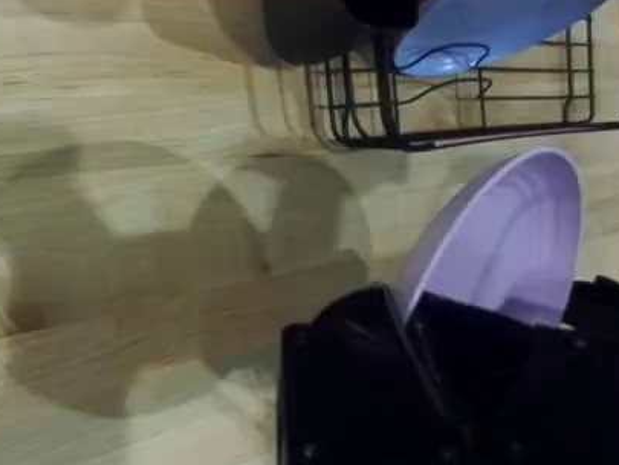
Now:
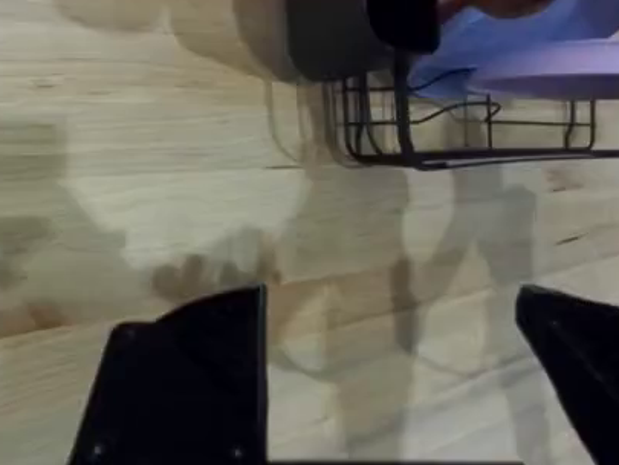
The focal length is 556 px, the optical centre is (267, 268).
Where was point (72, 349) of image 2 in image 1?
[56, 350]
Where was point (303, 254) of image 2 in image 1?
[292, 243]
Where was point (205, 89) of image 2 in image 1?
[182, 78]
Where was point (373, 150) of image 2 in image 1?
[359, 133]
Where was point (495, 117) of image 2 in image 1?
[488, 93]
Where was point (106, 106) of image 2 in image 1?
[78, 100]
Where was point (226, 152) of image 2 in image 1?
[207, 142]
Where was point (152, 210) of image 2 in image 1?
[132, 205]
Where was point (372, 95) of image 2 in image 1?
[356, 76]
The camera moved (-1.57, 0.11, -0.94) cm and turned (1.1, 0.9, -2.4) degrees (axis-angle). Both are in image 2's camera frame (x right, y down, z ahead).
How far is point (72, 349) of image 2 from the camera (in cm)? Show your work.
In image 1: (56, 350)
Lens distortion: small
With the camera's turn undone = (56, 350) rotated by (-1.1, -0.9, 2.4) degrees = (42, 352)
Parallax in x = 42 - 72 = -30 px
Pixels from centre = 42 - 267 = -225 px
Depth = (focal length · move right - pixels from centre · move ahead) / parallax = (556 · (-1.57) - (-225) · (-0.94)) / (-30) = (-872.92 - 211.5) / (-30) = -1084.42 / (-30) = 36.1 cm
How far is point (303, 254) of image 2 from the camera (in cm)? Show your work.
In image 1: (292, 243)
Lens distortion: small
With the camera's turn undone = (292, 243) rotated by (-1.1, -0.9, 2.4) degrees = (284, 255)
Parallax in x = 284 - 303 = -19 px
Pixels from centre = 284 - 267 = 17 px
Depth = (focal length · move right - pixels from centre · move ahead) / parallax = (556 · (-1.57) - 17 · (-0.94)) / (-19) = (-872.92 - (-15.98)) / (-19) = -856.94 / (-19) = 45.1 cm
